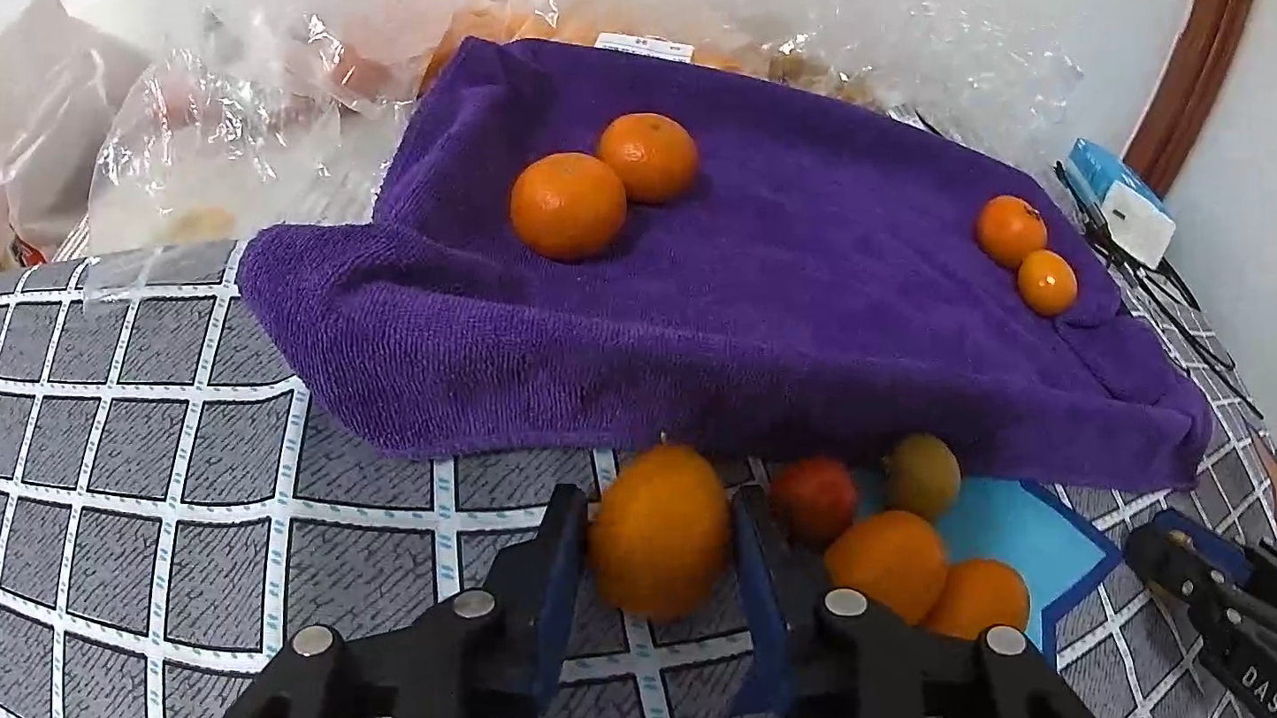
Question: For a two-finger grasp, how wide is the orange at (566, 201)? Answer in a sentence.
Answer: My estimate is 39 millimetres.

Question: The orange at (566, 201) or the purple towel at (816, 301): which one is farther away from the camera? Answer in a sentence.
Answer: The purple towel is more distant.

